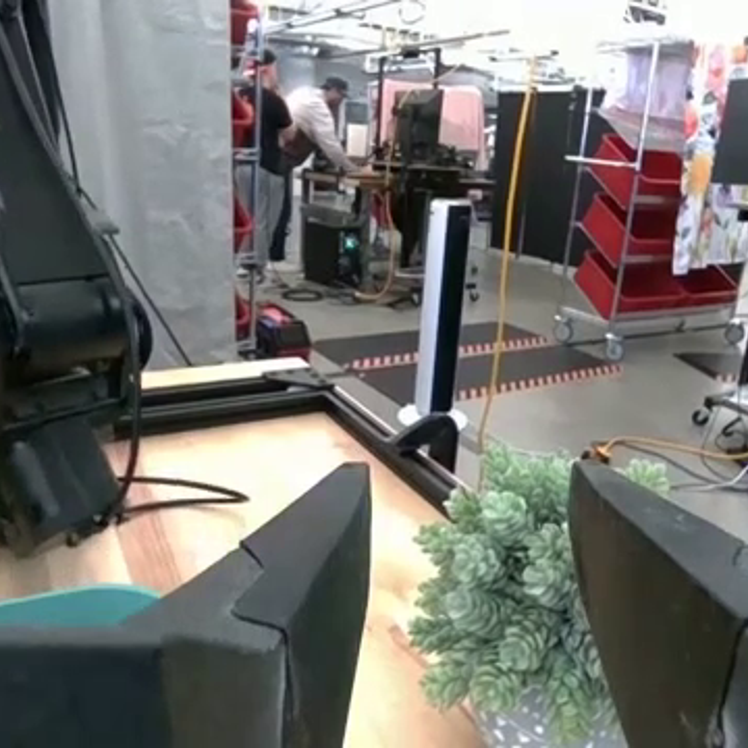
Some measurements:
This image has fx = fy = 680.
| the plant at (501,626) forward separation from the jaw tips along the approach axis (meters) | 0.119 |
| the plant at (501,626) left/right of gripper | right |
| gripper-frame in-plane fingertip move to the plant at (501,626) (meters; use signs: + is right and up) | (0.028, -0.131) |
